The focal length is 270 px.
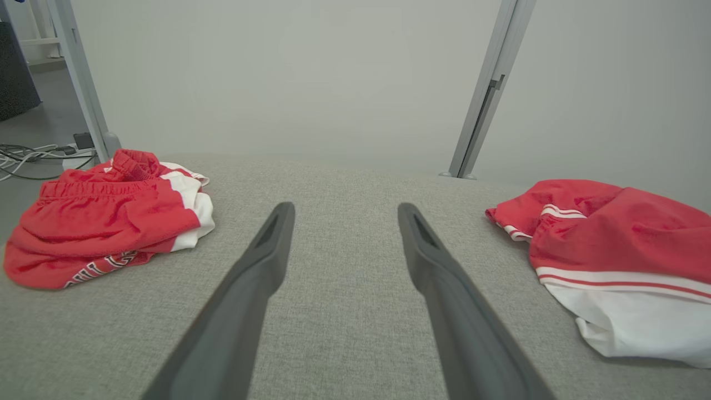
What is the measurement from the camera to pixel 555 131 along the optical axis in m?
0.676

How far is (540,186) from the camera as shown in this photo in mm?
338

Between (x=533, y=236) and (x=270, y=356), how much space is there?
0.264 m

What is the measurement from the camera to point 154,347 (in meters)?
0.180

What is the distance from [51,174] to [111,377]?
1.385 m

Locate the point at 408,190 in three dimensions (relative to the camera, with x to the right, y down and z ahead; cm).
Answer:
(7.9, -0.5, 39.2)

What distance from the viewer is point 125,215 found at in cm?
24.6

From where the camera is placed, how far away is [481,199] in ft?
1.276

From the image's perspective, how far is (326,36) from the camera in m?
0.609

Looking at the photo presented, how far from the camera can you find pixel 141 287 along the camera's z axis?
0.711 feet

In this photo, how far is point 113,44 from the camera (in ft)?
2.111

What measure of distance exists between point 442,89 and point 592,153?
17.43 inches

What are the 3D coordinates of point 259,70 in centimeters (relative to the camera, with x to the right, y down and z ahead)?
(-22.9, -30.2, 65.7)

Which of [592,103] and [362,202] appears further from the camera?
[592,103]

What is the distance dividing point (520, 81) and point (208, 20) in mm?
736

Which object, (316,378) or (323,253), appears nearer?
(316,378)

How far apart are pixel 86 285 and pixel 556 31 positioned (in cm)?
86.0

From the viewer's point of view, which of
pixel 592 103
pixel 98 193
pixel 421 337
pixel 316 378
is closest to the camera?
pixel 316 378

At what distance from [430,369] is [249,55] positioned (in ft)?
2.320

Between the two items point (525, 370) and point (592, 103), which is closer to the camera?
point (525, 370)

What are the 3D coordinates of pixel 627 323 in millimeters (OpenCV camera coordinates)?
(210, 99, 196)

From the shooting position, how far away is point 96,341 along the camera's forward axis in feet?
0.587

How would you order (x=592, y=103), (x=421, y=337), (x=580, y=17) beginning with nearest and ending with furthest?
(x=421, y=337) < (x=580, y=17) < (x=592, y=103)
